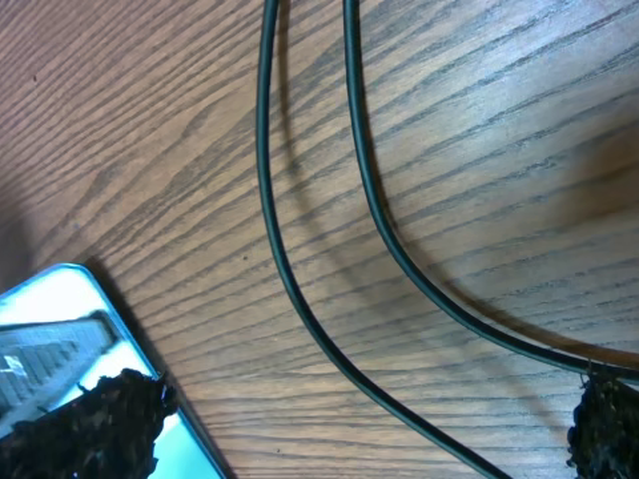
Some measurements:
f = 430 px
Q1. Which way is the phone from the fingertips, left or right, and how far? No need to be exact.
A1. Left by 17 cm.

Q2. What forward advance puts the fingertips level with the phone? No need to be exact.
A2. 9 cm.

